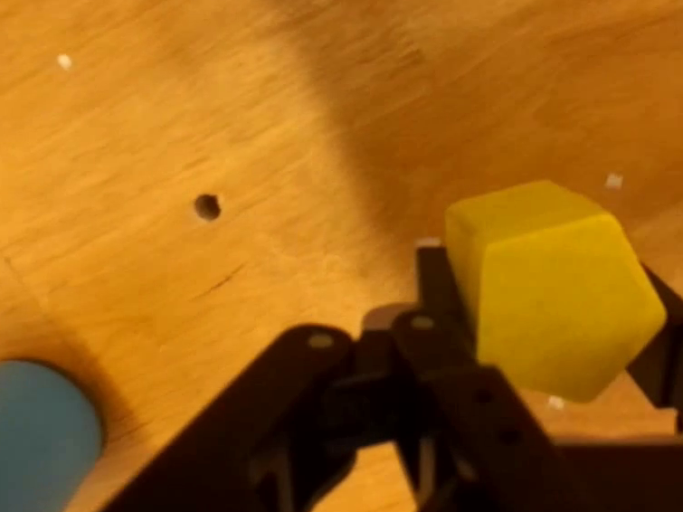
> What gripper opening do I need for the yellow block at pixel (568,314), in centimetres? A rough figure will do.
4 centimetres
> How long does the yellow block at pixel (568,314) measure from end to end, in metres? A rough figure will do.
0.05 metres
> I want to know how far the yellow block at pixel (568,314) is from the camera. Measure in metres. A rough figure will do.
0.13 metres
